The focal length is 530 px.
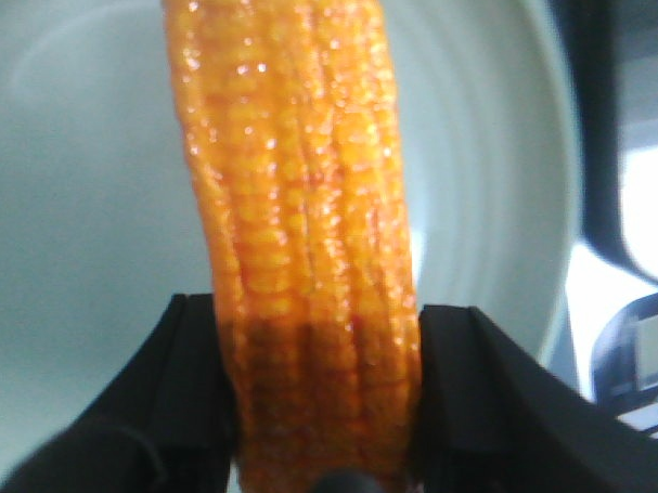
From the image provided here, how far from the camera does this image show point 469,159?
0.472 ft

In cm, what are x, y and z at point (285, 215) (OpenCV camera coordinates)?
(-0.7, -0.5, 8.4)

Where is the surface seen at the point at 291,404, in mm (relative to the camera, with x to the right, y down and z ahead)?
(-6, 26, 90)

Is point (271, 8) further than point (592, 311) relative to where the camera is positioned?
No

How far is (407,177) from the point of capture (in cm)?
14.9

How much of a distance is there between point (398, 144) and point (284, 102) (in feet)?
0.069

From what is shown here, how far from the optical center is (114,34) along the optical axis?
129mm

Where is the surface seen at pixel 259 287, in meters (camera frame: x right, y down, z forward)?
(-0.011, 0.007, 0.086)

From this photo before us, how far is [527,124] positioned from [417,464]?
0.084m

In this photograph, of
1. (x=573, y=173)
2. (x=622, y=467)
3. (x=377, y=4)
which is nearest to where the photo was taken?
(x=622, y=467)

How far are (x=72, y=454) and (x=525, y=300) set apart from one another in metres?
0.112

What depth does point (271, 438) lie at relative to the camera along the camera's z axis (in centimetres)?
9.3

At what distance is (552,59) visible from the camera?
0.406 feet

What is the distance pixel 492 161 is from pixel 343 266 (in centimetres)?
7.3

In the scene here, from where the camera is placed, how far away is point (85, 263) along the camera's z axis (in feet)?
0.460

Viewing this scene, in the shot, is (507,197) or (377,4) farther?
(507,197)

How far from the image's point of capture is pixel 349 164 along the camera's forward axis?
0.085m

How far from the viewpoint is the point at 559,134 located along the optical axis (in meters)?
0.128

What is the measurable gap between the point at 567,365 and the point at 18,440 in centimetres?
15.2

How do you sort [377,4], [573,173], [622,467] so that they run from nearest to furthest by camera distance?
[622,467], [377,4], [573,173]

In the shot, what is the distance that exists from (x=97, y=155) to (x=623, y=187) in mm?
130

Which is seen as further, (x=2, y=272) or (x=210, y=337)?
(x=2, y=272)

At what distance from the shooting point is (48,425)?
14.7cm
